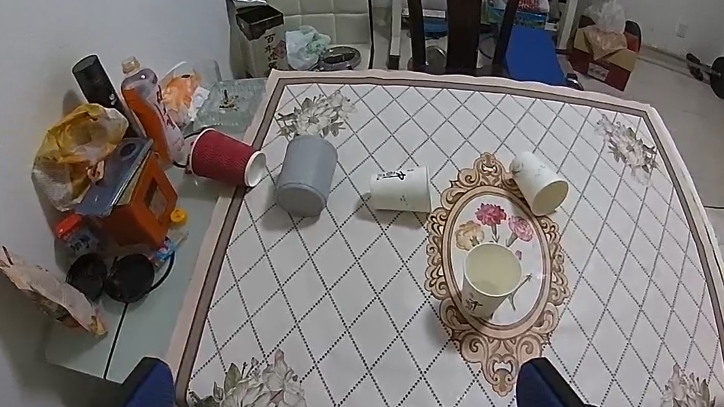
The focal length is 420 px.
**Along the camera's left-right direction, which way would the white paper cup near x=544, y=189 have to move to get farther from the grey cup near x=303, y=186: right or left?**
Right

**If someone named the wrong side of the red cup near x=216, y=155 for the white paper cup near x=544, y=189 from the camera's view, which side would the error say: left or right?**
Left

